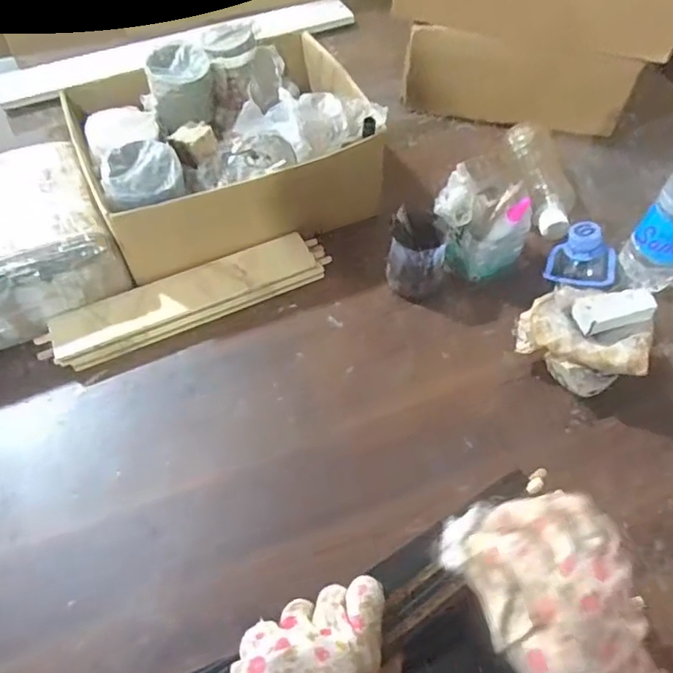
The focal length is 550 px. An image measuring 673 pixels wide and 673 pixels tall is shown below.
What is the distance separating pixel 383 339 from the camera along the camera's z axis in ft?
1.96

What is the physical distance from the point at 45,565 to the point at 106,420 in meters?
0.14

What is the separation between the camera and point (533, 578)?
30.0 cm

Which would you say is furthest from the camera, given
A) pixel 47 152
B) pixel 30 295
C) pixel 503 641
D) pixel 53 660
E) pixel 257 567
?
pixel 47 152

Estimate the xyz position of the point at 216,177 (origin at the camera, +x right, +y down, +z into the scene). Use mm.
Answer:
(-135, -179, 623)

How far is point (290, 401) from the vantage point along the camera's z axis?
0.56 metres

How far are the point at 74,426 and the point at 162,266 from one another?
0.610ft

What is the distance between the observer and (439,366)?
1.886 feet

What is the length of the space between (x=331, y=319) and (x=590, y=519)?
0.35 metres

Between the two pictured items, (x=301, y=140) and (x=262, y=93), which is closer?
(x=301, y=140)

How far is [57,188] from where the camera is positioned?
576 millimetres

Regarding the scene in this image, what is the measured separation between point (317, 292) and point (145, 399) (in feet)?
0.72

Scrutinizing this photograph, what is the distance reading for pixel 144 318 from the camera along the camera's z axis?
0.59 m

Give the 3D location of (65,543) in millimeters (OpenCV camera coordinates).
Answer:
(-230, 175, 470)

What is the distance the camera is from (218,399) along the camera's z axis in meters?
0.56

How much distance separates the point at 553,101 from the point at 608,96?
72 millimetres

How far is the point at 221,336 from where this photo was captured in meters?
0.60

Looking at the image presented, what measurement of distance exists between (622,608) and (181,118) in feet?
2.03

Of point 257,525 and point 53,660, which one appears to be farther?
point 257,525

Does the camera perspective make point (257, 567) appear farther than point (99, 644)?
Yes

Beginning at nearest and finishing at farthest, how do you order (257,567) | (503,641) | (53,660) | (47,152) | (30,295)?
(503,641), (53,660), (257,567), (30,295), (47,152)

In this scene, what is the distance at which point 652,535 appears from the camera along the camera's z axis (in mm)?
481

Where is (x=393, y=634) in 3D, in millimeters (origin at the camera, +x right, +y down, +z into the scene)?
(34, 175, 325)
